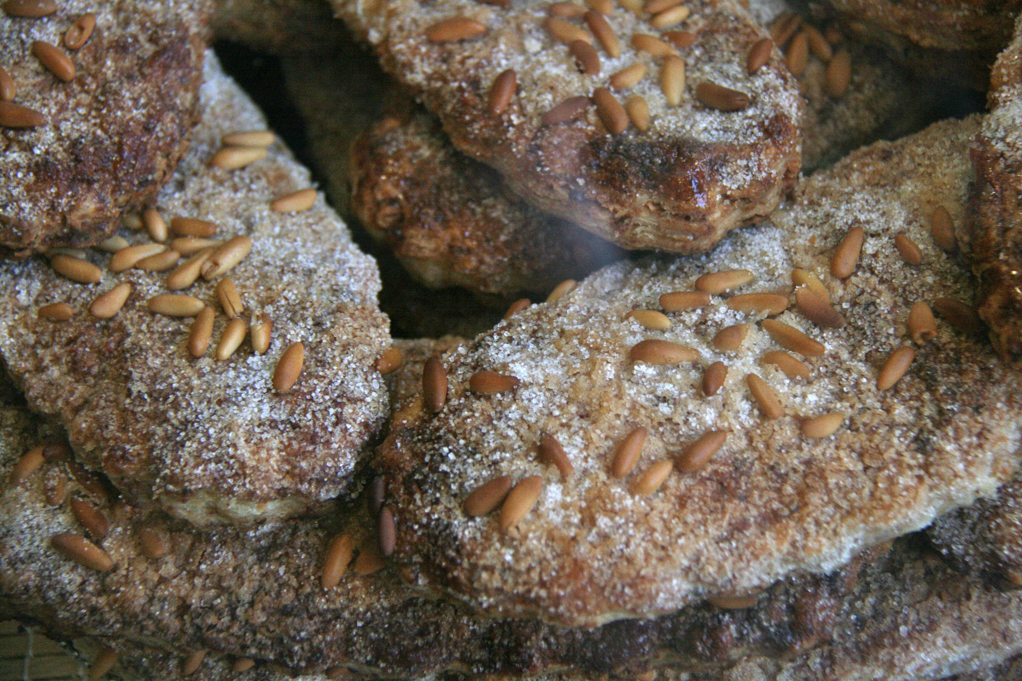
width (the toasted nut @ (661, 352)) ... 5 millimetres
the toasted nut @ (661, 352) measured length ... 14 millimetres
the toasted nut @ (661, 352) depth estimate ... 175 millimetres
